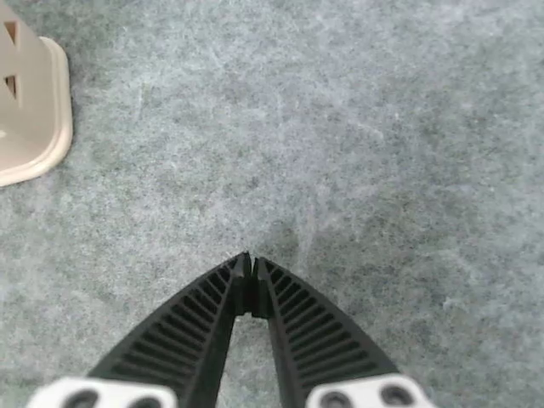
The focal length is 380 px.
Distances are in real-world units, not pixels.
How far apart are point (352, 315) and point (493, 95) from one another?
10.0 cm

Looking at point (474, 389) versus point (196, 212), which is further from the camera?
point (196, 212)

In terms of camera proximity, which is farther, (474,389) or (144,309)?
(144,309)

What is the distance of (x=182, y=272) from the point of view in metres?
0.145

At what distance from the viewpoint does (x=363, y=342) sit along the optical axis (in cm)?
8.7

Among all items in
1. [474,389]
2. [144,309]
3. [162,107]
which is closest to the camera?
[474,389]

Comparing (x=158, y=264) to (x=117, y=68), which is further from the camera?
(x=117, y=68)

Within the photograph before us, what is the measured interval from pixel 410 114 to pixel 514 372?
0.316ft

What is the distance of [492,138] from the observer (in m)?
0.144

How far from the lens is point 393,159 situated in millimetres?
147

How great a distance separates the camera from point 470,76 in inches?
5.96

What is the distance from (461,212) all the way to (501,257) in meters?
0.020

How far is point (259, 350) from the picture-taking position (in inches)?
5.29

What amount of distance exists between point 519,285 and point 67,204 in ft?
0.566

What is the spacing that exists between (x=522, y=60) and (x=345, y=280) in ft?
0.364

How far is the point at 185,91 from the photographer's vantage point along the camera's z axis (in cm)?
16.6

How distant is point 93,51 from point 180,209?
0.090 m

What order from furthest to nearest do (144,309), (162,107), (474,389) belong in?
(162,107) > (144,309) > (474,389)

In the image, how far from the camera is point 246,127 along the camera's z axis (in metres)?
0.158

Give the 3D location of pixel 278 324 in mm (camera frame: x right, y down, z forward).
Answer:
(0, 31, 99)

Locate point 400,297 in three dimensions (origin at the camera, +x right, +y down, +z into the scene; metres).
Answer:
(0.042, 0.032, 0.133)

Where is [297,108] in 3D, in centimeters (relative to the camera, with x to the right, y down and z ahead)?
(0.7, -3.9, 15.7)

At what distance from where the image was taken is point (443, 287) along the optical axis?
132 mm
